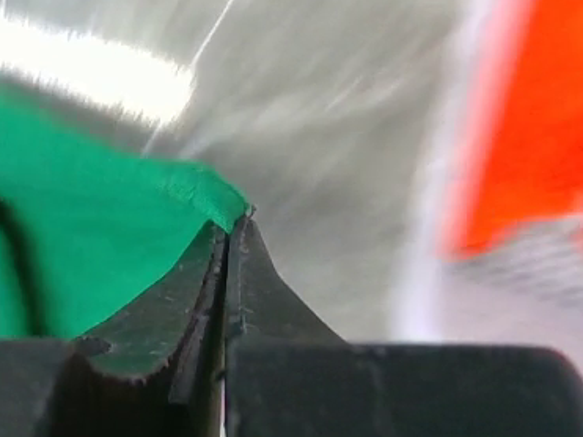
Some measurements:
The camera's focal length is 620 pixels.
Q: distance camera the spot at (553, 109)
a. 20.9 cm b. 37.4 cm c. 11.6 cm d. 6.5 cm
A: b
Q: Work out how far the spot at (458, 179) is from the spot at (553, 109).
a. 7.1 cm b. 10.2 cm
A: a
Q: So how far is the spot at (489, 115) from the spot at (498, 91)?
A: 1.5 cm
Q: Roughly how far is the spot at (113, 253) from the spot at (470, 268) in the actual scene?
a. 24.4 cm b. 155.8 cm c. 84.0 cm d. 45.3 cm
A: a
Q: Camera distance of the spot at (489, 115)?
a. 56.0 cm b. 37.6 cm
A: b
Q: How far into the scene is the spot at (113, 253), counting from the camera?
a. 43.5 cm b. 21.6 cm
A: a
